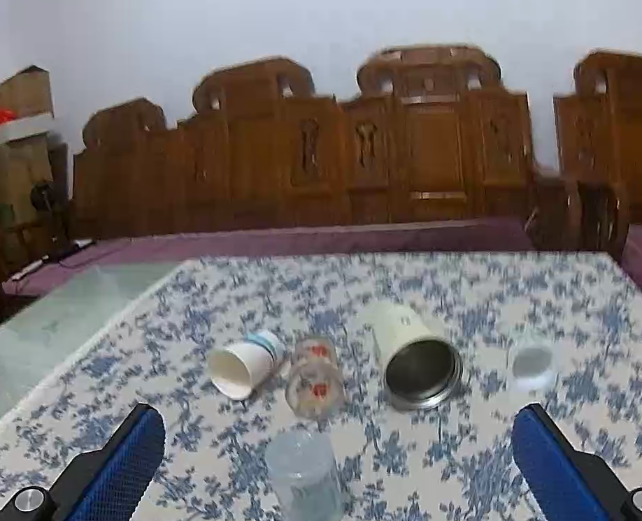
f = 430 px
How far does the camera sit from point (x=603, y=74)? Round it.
Depth: 4 ft.
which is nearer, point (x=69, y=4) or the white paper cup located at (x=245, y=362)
The white paper cup located at (x=245, y=362) is in front.
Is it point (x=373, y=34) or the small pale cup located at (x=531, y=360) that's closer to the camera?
The small pale cup located at (x=531, y=360) is in front.
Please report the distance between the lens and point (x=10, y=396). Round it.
About 2 ft from the camera.
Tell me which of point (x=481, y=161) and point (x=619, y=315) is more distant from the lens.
Point (x=481, y=161), I'd say.
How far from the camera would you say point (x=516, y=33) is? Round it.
4 ft from the camera.
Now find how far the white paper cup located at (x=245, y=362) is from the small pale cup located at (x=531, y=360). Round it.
Roughly 1 ft.
